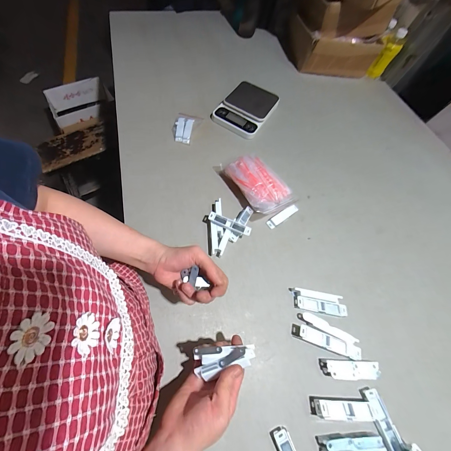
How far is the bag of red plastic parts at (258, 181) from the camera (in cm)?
59.3
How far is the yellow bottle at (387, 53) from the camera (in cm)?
91.9
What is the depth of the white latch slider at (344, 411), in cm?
39.1
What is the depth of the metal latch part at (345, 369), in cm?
42.4
